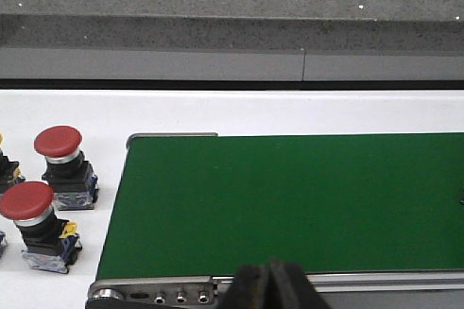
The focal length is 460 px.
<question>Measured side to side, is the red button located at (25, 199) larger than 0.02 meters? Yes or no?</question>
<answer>yes</answer>
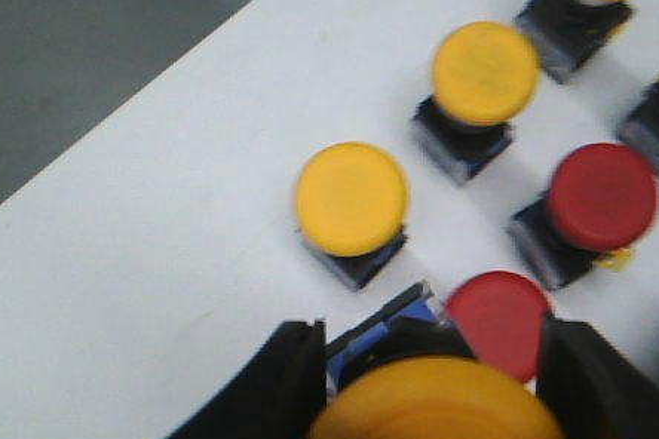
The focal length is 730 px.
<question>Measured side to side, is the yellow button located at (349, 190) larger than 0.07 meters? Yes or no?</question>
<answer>no</answer>
